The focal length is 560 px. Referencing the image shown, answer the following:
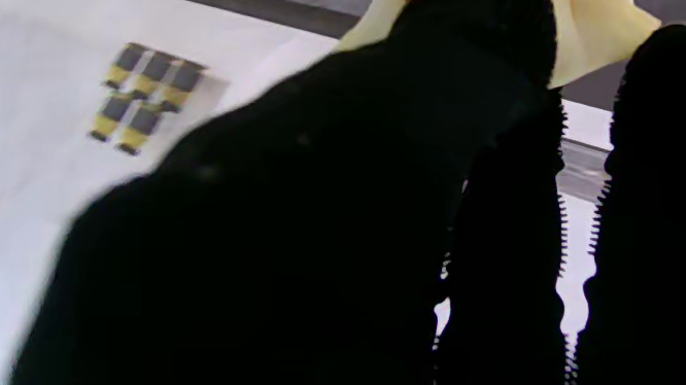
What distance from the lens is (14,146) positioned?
0.650m

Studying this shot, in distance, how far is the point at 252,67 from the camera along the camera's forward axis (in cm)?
47.6

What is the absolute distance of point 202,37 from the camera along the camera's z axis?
0.511 metres

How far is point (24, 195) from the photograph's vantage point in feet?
2.076

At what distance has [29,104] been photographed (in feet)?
2.118

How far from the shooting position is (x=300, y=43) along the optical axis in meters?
0.454

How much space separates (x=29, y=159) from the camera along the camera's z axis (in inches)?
25.03
